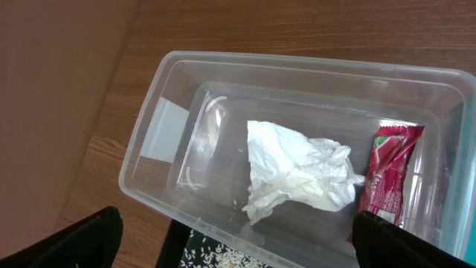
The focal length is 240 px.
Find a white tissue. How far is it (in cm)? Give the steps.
Location: (301, 172)
Edges: (250, 172), (363, 179)
Size in the image = √((363 − 250)² + (179 − 172)²) = 113 px
True size ≈ 12.2 cm
Distance = focal length × true size ÷ size in the image = 240 × 12.2 ÷ 113 = 25.9 cm
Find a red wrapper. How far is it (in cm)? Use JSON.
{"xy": [396, 140], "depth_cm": 25.3}
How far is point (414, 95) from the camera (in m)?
0.220
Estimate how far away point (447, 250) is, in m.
0.159
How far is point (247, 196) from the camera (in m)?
0.326
